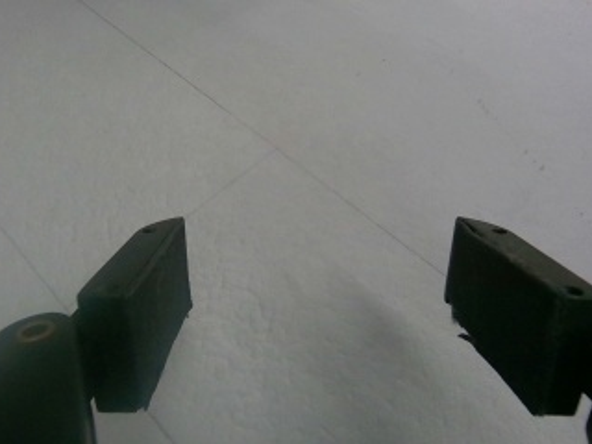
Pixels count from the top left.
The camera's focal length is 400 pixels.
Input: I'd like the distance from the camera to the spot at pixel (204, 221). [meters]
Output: I'd say 0.140 m.
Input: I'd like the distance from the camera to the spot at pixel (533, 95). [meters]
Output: I'd say 0.192 m.
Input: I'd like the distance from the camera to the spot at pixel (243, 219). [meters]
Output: I'd say 0.142 m.
